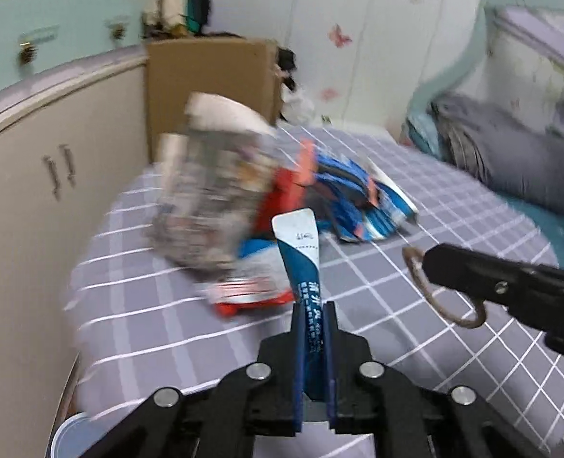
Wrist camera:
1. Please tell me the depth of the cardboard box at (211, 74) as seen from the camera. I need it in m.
0.911m
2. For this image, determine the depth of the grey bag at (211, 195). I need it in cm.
21.8cm
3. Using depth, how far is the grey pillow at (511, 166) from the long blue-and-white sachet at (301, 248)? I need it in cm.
134.6cm
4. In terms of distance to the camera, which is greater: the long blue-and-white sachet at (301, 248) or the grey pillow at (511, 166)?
the grey pillow
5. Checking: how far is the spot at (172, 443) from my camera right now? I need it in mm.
53mm
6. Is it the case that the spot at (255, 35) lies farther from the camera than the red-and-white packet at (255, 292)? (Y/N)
Y
